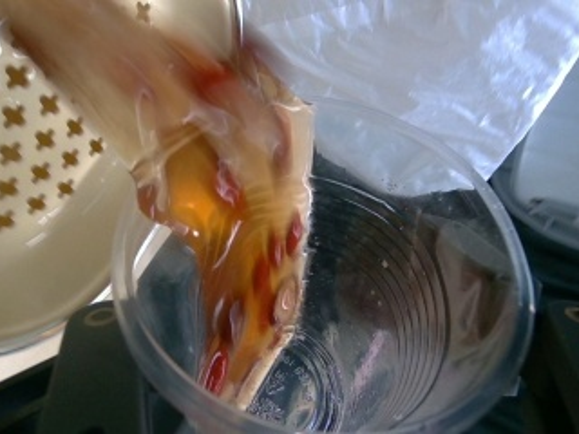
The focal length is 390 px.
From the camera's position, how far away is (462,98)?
0.534 ft

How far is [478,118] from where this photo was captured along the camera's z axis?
0.17 m

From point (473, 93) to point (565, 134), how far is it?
0.20m

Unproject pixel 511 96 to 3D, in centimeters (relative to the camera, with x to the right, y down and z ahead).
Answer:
(8.7, -4.7, 15.5)

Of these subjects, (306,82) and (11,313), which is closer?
(11,313)

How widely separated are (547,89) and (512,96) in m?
0.01

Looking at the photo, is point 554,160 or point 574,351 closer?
point 574,351

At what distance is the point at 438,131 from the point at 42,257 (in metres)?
0.17

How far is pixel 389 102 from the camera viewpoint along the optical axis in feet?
0.58

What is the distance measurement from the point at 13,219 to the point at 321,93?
14.1 centimetres

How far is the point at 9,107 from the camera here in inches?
4.23

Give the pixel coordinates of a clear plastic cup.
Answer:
(351, 299)

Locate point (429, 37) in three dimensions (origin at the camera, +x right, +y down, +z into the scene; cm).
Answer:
(5.5, -7.0, 15.4)

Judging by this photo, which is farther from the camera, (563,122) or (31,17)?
(563,122)

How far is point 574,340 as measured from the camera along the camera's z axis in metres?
0.06

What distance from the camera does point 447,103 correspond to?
0.17 meters

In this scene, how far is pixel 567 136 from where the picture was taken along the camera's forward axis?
12.01 inches

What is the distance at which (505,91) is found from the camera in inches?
6.07
